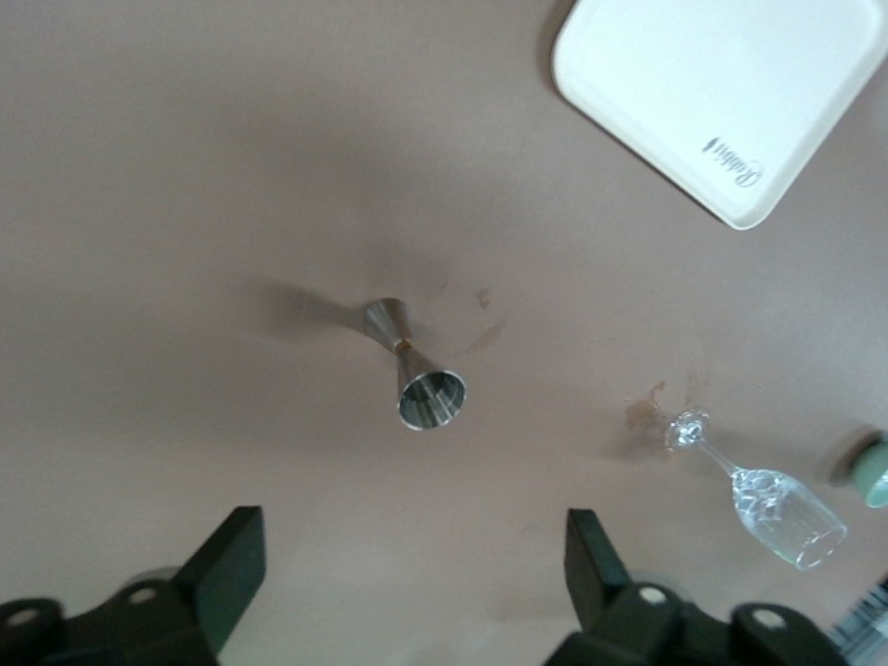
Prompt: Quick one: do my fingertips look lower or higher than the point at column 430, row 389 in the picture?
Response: lower

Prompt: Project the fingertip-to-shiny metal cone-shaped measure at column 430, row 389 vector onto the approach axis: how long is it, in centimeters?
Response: around 19.9 centimetres

